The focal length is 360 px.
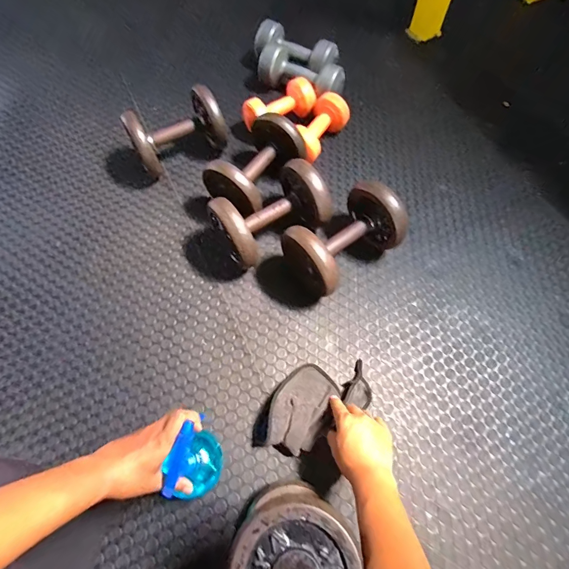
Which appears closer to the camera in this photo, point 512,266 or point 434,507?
point 434,507

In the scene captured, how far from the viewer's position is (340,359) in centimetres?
67.1

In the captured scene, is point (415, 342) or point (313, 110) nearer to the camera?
point (415, 342)

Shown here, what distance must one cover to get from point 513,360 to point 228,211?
0.584 metres

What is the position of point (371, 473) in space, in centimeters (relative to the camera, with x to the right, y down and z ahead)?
(11.2, 24.3, 47.0)

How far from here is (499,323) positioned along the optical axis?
69.7cm

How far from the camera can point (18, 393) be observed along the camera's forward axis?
0.636 m

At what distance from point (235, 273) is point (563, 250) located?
681mm

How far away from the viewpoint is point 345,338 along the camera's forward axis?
68.8 centimetres

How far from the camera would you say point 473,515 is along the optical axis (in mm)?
573

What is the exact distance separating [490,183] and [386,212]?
0.340m

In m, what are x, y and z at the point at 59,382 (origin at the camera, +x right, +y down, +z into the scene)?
(-0.396, 0.173, 0.643)

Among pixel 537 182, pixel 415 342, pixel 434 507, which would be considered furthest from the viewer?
pixel 537 182

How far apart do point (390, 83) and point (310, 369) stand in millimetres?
809

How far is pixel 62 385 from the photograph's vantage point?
64.1 centimetres

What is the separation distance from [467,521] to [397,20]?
1172 mm

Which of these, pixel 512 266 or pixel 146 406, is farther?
pixel 512 266

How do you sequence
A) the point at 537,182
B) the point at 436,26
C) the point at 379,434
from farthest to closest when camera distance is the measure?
1. the point at 436,26
2. the point at 537,182
3. the point at 379,434

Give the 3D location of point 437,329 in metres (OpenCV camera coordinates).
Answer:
(0.291, 0.086, 0.694)

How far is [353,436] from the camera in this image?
1.696 ft

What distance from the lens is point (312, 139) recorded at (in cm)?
79.6

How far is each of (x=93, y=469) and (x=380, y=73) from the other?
109.0 cm

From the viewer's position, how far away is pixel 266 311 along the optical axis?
0.710 metres
